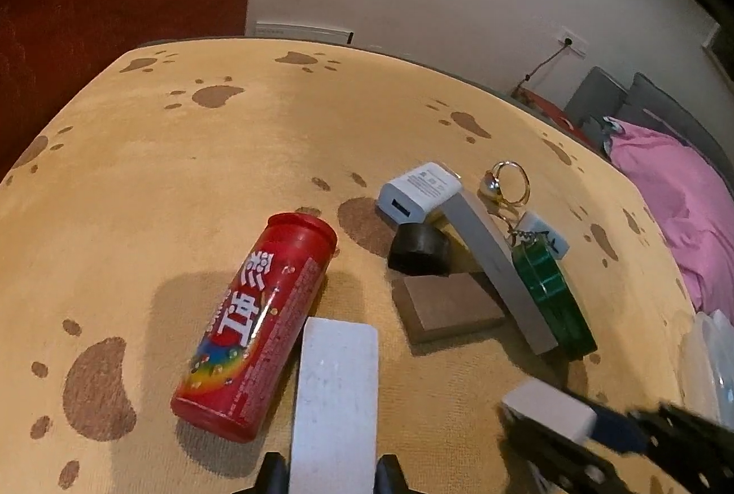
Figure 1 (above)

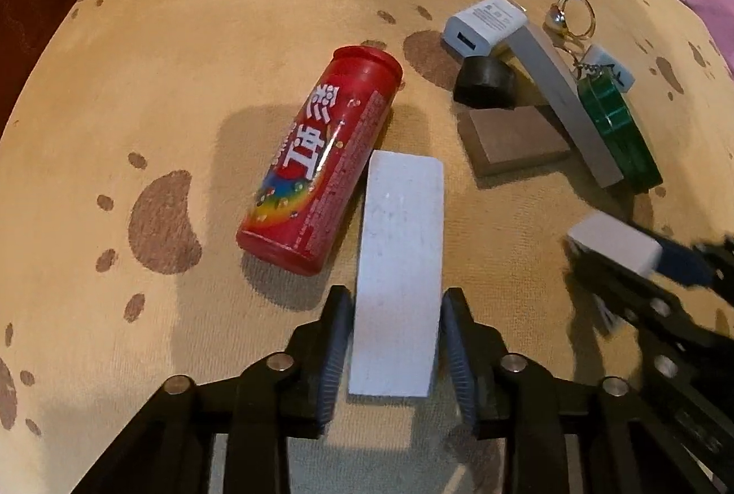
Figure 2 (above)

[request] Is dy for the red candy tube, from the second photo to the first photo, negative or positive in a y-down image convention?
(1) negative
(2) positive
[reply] 2
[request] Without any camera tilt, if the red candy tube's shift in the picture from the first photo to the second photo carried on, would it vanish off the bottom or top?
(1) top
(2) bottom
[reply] 1
